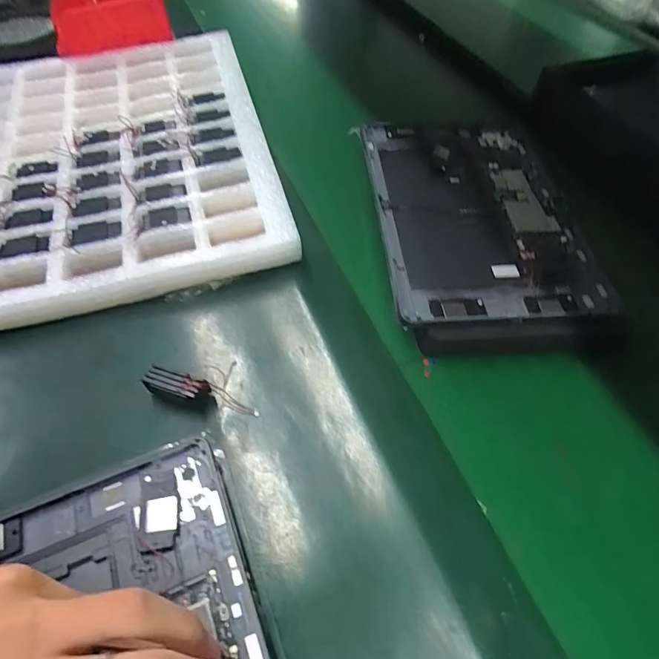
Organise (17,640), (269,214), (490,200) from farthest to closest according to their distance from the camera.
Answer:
(490,200), (269,214), (17,640)

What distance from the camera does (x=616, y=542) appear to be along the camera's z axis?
0.822 feet

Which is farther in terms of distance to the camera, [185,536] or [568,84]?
[568,84]

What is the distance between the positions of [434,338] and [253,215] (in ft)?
0.54

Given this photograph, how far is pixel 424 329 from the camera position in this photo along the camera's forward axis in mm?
285

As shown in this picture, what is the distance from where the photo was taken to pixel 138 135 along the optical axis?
396 millimetres

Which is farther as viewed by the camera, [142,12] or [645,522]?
[142,12]

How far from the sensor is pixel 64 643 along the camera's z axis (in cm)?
15.5

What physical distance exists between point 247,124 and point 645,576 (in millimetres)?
449

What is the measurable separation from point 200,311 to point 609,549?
0.31 meters

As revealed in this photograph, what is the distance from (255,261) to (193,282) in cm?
4.9

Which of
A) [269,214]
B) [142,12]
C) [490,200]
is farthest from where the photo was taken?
[142,12]

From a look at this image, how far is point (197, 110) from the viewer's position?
0.42 m

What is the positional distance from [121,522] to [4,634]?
2.93 inches

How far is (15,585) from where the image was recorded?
0.534 ft

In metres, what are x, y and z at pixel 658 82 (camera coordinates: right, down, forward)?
(0.419, -0.314, 0.538)

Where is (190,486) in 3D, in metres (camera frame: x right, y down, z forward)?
(-0.077, 0.086, 0.232)

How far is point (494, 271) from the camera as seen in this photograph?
1.058 feet

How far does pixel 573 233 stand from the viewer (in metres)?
0.35

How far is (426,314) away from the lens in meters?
0.29

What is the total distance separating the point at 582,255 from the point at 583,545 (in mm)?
214

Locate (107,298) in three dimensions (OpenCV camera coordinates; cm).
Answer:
(-16.2, -2.2, 30.8)
